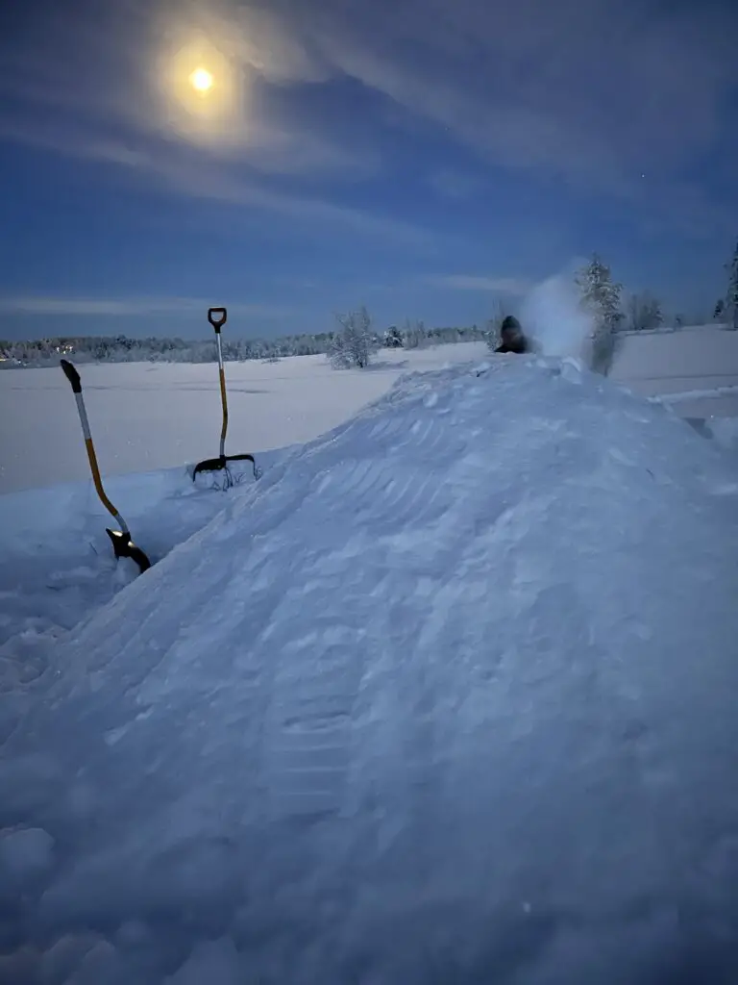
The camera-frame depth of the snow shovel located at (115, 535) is 386.5 cm.
